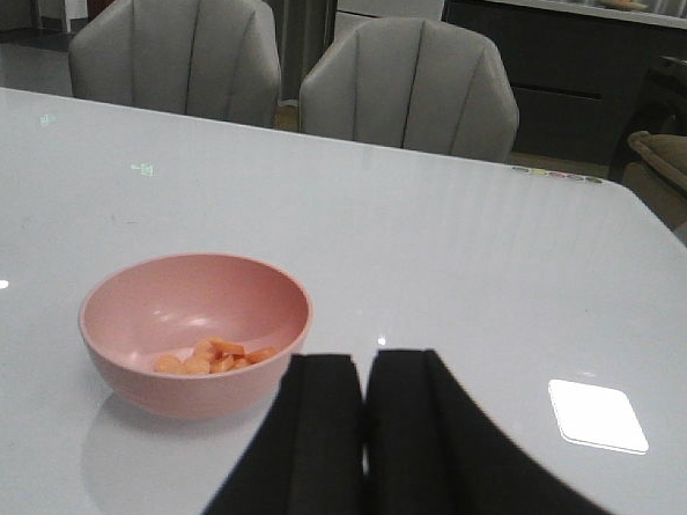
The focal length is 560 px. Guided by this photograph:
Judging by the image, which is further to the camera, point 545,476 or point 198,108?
point 198,108

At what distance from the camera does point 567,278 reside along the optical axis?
1.846ft

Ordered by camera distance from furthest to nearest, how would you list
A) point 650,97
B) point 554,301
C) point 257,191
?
point 650,97 > point 257,191 > point 554,301

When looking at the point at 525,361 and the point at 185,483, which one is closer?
the point at 185,483

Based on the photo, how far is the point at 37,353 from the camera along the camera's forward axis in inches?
15.16

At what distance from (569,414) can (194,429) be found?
0.803 feet

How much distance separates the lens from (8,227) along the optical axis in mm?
534

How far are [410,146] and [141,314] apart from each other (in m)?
0.978

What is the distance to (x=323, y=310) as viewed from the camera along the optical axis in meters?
0.463

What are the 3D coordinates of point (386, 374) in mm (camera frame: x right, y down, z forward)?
(8, 22, 108)

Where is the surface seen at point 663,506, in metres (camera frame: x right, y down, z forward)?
(0.183, 0.142, 0.326)

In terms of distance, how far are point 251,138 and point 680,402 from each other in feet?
2.142

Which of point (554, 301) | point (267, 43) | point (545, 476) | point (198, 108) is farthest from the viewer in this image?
point (198, 108)

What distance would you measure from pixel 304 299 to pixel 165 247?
21.3 cm

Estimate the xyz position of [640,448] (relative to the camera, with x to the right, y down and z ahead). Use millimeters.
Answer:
(190, 122, 366)

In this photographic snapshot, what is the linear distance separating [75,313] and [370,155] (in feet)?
1.692

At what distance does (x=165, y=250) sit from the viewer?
20.77 inches

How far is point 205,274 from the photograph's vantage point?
1.359ft

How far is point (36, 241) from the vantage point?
1.697 ft

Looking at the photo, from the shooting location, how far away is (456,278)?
1.762 ft

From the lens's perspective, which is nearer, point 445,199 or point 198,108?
point 445,199

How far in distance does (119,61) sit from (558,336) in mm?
1154

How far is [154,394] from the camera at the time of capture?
30.6 centimetres
